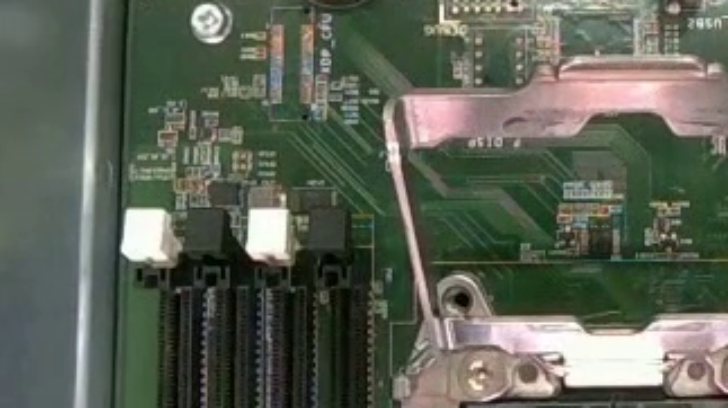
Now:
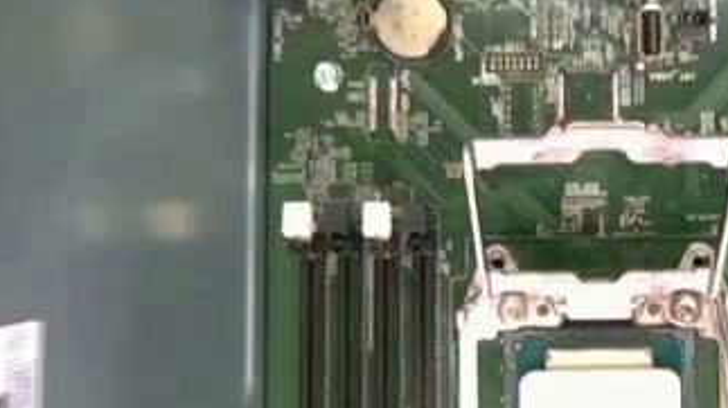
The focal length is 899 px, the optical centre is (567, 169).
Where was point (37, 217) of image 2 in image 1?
out of view
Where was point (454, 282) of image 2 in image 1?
[395, 330]
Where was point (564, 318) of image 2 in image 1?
[561, 386]
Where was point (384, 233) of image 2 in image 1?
[281, 254]
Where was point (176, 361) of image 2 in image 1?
out of view
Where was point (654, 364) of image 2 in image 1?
out of view
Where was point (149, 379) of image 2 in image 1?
out of view
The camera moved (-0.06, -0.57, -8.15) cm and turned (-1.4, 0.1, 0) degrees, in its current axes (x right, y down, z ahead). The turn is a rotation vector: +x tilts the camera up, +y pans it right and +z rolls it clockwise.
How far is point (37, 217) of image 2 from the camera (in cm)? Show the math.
In image 1: out of view, so can't triangulate
Depth ≈ 14.1 cm
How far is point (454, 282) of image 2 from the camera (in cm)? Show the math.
In image 1: (395, 330)
Lens distortion: small
Without the rotation = (395, 330) rotated by (1.4, -0.1, 0) degrees = (394, 307)
Shift in x = 394 - 454 = -60 px
Pixels from centre = 394 - 567 = -173 px
Depth = (focal length × move right - pixels from centre × move ahead) / shift = (899 × (-0.06) - (-173) × (-8.15)) / (-60) = (-53.94 - 1409.95) / (-60) = -1463.89 / (-60) = 24.4 cm
